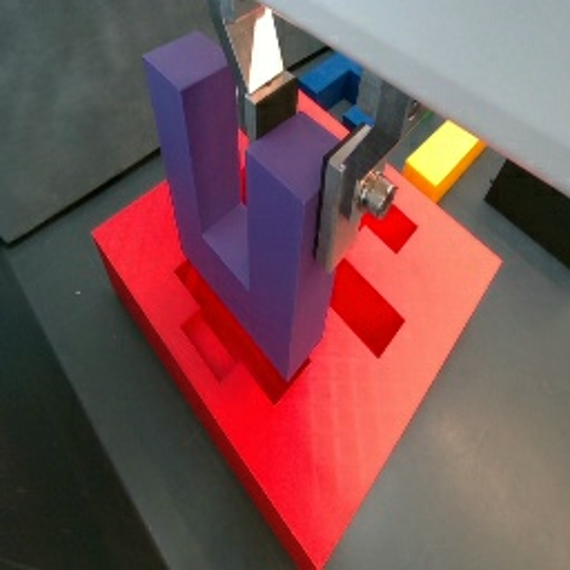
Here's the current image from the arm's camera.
Q1. Which lies at a shorter distance from the camera: the surface at (205, 67) or the surface at (508, 346)?
A1. the surface at (205, 67)

Q2. Which lies at a shorter distance from the camera: the surface at (136, 179) or the surface at (212, 444)?
A2. the surface at (212, 444)

Q3. Which lies at a shorter distance from the camera: the surface at (482, 90) or the surface at (259, 65)?
A3. the surface at (482, 90)

Q4. Checking: how far is the surface at (143, 337) from my camera right now?
A4. 28.6 centimetres

